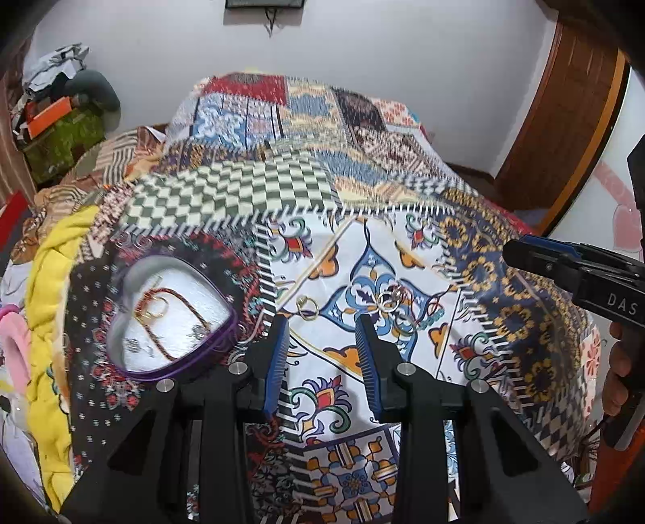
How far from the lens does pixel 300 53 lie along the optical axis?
1006mm

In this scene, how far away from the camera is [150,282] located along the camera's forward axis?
159mm

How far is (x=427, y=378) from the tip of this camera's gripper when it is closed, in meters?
0.069

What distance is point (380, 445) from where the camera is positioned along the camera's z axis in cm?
13.2

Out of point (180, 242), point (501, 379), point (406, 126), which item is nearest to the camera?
point (501, 379)

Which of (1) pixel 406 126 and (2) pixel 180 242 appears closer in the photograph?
(2) pixel 180 242

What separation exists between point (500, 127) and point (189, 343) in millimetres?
2406

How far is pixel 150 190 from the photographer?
0.777 feet

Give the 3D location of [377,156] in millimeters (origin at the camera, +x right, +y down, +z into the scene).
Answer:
(131, -247, 549)

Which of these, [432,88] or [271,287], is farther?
[432,88]

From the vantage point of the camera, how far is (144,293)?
6.04 inches

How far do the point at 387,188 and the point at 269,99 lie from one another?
475 mm

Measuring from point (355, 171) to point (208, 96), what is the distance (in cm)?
45.2

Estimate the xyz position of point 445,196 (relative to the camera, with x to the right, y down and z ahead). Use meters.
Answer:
(0.198, -0.104, 0.359)

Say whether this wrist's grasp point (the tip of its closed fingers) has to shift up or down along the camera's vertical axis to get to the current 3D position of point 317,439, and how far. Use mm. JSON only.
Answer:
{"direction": "down", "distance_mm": 84}

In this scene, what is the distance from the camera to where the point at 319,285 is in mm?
216

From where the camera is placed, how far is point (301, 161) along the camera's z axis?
30.8cm

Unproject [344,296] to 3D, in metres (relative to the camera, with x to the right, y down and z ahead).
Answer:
(0.019, 0.032, 0.216)

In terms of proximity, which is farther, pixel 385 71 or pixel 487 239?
pixel 385 71

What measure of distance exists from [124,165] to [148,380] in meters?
0.854

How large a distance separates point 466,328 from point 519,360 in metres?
0.067

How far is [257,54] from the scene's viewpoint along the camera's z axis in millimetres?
964

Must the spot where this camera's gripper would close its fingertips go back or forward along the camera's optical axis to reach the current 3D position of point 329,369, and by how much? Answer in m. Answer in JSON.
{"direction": "forward", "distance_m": 0.038}

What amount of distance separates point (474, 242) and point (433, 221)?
5.9 cm

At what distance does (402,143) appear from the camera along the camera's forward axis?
2.027ft

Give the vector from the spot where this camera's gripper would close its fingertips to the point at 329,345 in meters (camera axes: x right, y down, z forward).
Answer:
(0.005, 0.030, 0.052)

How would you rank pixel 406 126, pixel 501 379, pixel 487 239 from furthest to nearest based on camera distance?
pixel 406 126
pixel 487 239
pixel 501 379
